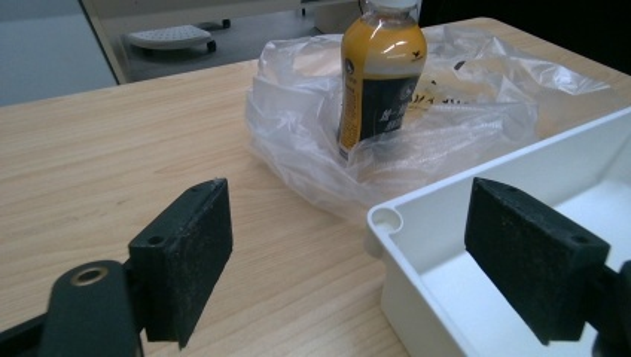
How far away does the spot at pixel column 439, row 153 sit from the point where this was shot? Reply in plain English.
19.5 cm.

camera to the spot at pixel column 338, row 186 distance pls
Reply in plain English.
About 19.0 cm from the camera.

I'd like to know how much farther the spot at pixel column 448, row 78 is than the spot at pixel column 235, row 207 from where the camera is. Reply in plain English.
7.9 cm.

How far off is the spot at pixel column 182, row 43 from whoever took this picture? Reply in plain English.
I'd say 167.5 cm.

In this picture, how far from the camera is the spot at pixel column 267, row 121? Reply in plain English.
Around 22.8 cm.

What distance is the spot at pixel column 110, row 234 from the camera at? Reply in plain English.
25.2 cm, roughly.

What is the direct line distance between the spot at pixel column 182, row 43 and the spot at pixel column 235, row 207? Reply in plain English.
It's about 169.9 cm.

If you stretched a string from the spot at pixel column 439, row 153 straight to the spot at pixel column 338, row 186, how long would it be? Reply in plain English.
roughly 6.5 cm

